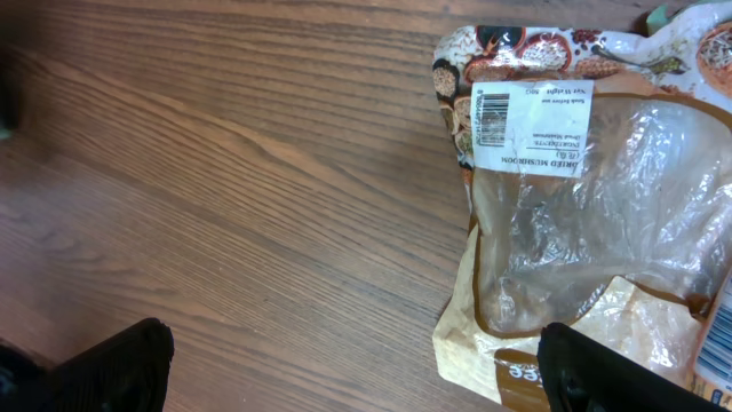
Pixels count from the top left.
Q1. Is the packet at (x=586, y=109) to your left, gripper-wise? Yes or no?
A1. No

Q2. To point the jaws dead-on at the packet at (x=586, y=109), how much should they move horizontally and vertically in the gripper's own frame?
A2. Right 3.5 in, up 1.8 in

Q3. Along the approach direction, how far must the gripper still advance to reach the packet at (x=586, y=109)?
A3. About 3.0 in

